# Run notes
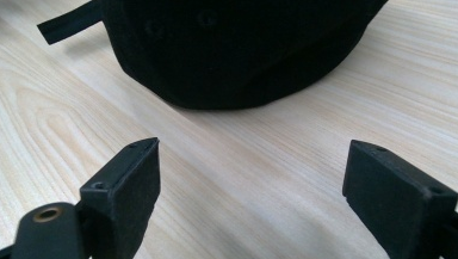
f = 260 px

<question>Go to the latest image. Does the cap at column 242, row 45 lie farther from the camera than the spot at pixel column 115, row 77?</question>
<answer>No.</answer>
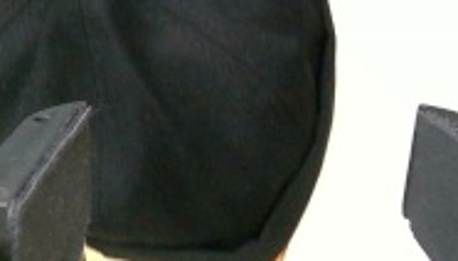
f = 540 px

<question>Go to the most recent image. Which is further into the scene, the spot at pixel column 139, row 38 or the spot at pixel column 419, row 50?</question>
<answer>It would be the spot at pixel column 419, row 50.</answer>
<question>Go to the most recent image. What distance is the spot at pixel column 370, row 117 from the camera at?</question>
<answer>About 17.2 inches.</answer>
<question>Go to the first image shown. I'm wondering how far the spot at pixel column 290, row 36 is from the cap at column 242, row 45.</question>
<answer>approx 1.0 inches</answer>
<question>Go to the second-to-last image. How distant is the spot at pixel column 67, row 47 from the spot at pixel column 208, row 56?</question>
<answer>Straight line: 6.8 inches.</answer>
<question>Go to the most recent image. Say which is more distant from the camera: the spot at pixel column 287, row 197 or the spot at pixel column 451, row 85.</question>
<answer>The spot at pixel column 451, row 85 is the farther one.</answer>
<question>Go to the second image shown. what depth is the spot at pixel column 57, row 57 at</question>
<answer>7.5 inches.</answer>
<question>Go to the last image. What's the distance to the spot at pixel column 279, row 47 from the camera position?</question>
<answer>The spot at pixel column 279, row 47 sits about 7.9 inches away.</answer>
